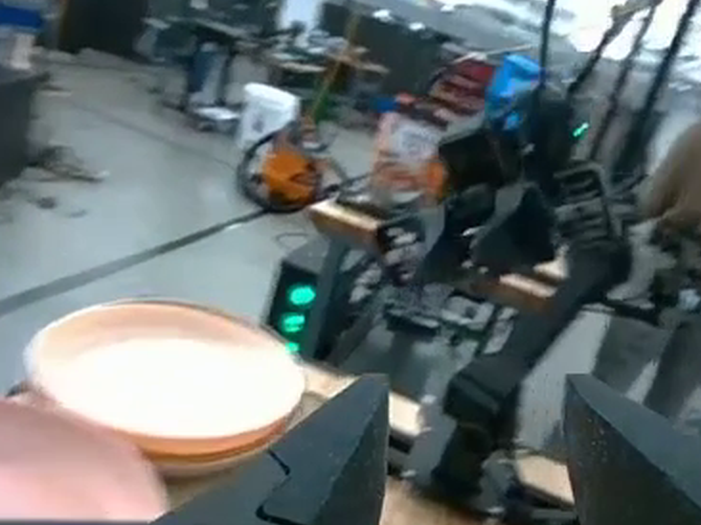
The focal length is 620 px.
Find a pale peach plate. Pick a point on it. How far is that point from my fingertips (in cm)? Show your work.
Where the fingertips would meet: pixel (484, 402), depth: about 11.0 cm
Pale peach plate: pixel (175, 374), depth: about 50.3 cm
Forward = object depth - fingertip depth = 50.3 - 11.0 = 39.3 cm
Right of the fingertips: about -21.5 cm
Down from the fingertips: about 4.7 cm
Distance = sqrt(forward^2 + right^2 + down^2) = sqrt(39.3^2 + (-21.5)^2 + 4.7^2) = 45.0 cm
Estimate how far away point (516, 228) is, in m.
0.438
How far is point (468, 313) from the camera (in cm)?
279.5
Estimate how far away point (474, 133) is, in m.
0.462
